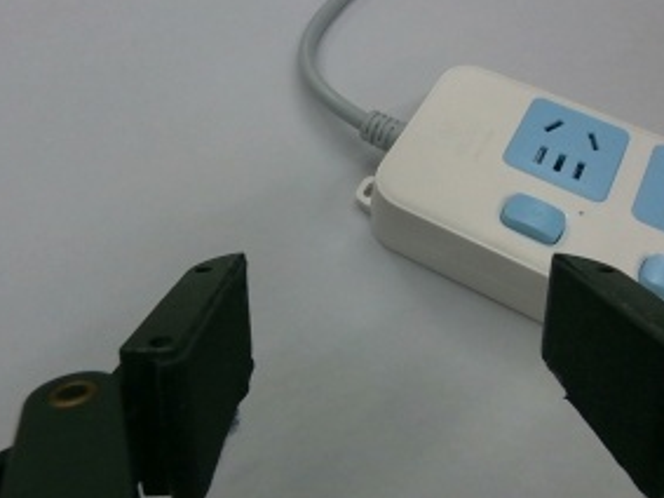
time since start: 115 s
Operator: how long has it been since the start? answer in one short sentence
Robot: it's been 115 seconds since the start.
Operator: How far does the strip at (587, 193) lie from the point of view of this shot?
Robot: 15.9 centimetres
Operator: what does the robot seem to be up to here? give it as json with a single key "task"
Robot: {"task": "possibly reaching toward a power strip"}
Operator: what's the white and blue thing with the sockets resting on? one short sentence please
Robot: it's resting on a plain light grey surface.
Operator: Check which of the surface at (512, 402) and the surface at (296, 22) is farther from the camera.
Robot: the surface at (296, 22)
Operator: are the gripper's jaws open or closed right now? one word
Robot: open
